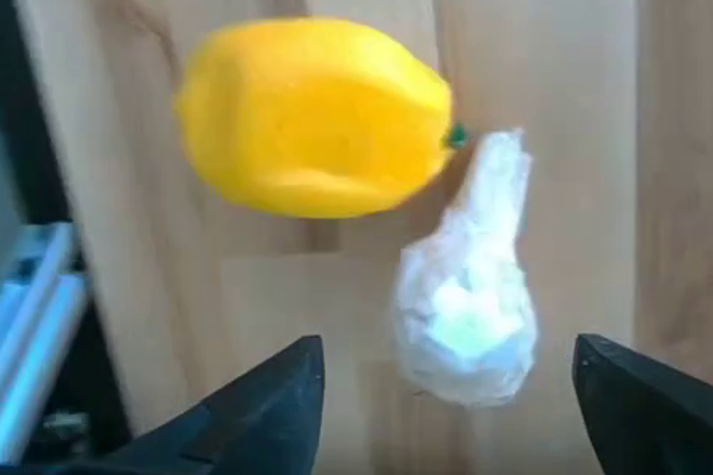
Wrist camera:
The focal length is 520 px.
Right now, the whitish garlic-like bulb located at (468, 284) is two centimetres from the gripper tips.
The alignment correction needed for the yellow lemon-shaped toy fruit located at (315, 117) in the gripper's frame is three centimetres left and five centimetres up.
